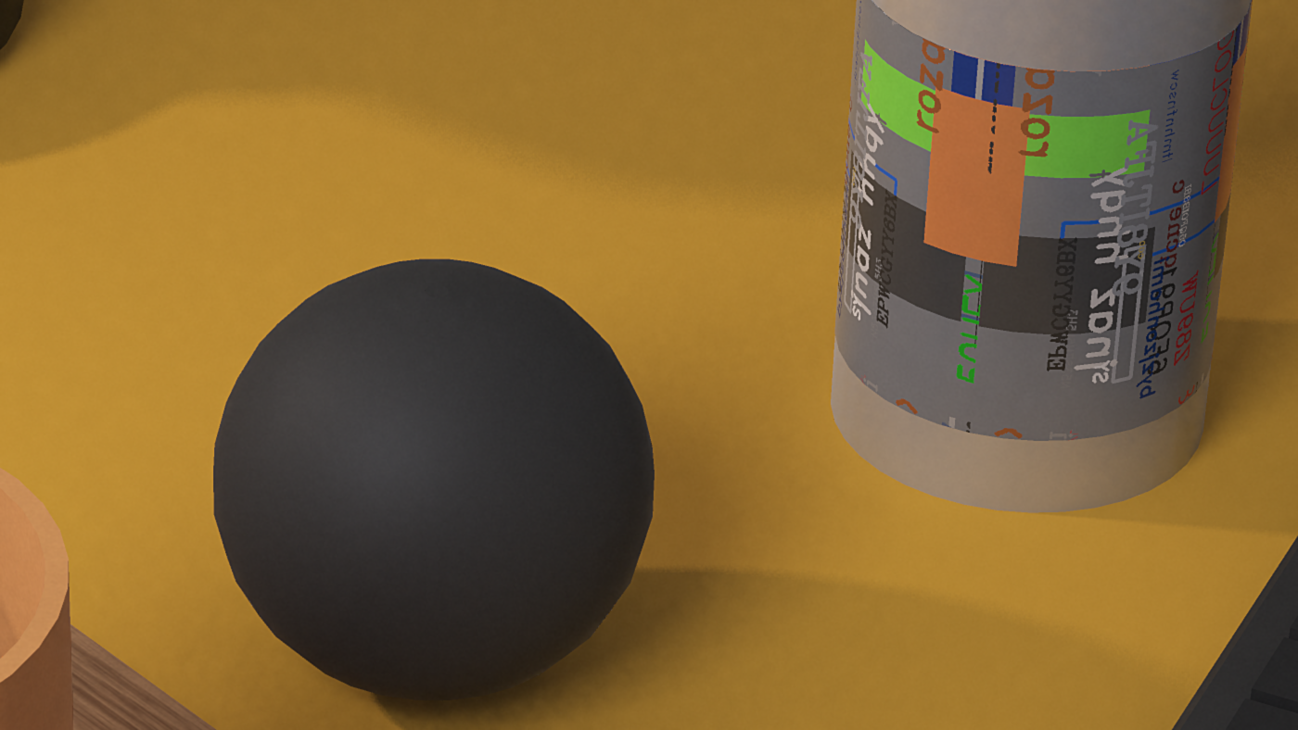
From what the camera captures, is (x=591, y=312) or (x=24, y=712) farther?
(x=591, y=312)

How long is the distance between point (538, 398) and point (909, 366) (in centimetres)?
10.5

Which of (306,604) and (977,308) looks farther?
(977,308)

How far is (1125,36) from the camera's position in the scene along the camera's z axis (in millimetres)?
827

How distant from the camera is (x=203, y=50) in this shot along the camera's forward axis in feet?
3.302

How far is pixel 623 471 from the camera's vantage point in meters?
0.795

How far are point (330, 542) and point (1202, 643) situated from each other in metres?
0.157

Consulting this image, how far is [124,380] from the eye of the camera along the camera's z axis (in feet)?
2.959

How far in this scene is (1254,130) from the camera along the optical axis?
994 mm

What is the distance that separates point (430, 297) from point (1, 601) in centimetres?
13.5

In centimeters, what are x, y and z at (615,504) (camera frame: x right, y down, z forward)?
(-0.5, 2.2, 79.4)

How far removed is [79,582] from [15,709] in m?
0.216

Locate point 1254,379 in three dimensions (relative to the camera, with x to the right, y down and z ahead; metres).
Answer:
(0.110, 0.003, 0.916)

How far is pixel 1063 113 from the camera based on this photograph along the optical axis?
0.834 m

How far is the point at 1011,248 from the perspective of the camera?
0.848 meters

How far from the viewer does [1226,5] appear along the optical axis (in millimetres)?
838

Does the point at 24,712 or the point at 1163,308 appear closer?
the point at 24,712
